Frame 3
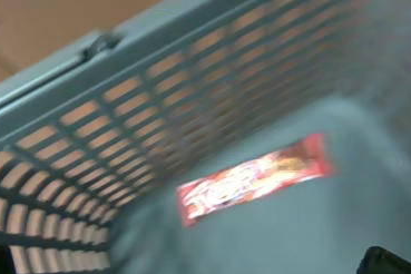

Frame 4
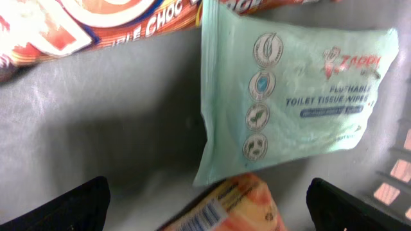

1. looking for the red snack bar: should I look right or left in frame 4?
Left
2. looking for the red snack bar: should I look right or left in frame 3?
Right
